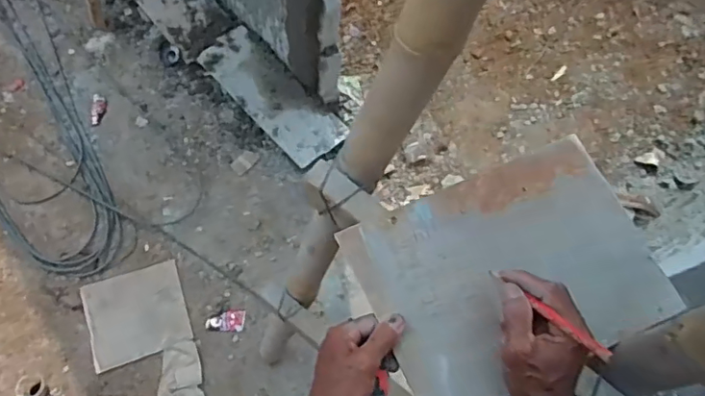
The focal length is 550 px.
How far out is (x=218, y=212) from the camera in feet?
5.57

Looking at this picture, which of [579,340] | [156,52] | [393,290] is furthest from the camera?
[156,52]

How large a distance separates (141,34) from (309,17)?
2.352ft

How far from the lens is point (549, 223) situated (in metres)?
0.68

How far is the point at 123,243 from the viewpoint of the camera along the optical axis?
63.47 inches

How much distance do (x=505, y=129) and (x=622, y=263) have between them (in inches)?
50.65

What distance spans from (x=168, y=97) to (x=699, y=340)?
1680mm

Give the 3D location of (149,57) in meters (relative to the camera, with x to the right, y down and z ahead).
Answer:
(-0.724, -0.502, 1.886)

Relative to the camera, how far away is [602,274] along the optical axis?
26.39 inches

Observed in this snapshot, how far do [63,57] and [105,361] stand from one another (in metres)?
1.09

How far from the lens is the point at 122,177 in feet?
5.57

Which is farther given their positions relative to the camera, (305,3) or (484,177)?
(305,3)

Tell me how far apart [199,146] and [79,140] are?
1.302 ft

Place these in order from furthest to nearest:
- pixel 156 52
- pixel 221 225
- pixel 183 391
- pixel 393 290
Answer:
pixel 156 52 > pixel 221 225 > pixel 183 391 > pixel 393 290

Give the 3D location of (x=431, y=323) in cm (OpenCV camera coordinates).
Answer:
(8.6, 14.0, 62.7)

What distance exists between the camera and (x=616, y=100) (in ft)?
6.66

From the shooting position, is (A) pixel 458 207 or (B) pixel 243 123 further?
(B) pixel 243 123

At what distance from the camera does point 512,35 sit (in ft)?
6.84

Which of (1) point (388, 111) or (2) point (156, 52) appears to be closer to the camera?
(1) point (388, 111)

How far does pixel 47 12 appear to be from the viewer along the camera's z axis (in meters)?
1.93

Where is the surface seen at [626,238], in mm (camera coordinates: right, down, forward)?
(322, 49, 694)

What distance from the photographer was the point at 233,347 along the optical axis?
153.3 centimetres

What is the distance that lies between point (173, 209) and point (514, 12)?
1.46m
